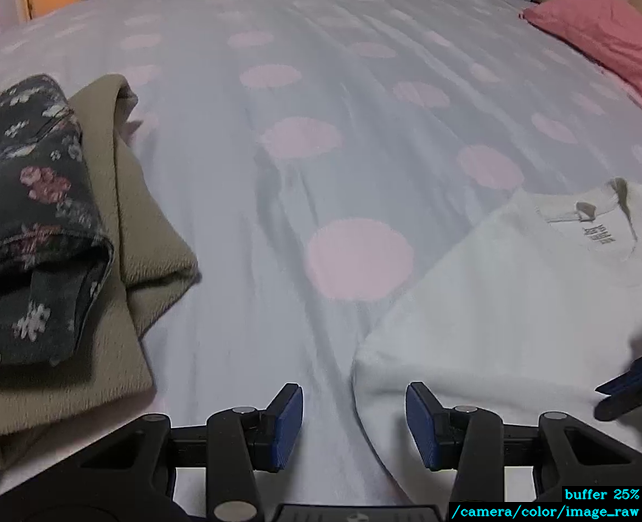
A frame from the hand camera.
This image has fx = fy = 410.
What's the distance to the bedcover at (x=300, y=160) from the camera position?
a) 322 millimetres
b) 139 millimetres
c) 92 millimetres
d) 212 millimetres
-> a
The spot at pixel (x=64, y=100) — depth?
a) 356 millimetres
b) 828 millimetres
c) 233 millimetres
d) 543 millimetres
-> c
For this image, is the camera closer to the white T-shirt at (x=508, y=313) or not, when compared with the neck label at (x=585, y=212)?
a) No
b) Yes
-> b
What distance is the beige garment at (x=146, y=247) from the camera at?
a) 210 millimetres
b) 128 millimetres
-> a
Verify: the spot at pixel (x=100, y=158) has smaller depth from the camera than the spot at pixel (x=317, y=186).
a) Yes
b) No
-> a
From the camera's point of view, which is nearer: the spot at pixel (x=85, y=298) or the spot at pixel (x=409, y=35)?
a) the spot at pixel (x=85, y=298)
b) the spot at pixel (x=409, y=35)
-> a
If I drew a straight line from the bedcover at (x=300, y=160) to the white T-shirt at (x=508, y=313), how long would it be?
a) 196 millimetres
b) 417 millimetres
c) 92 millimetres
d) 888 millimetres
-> a
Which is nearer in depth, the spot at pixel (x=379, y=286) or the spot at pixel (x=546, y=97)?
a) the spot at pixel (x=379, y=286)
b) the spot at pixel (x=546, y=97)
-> a
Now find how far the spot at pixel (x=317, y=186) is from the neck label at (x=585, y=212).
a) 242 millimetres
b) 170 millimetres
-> a
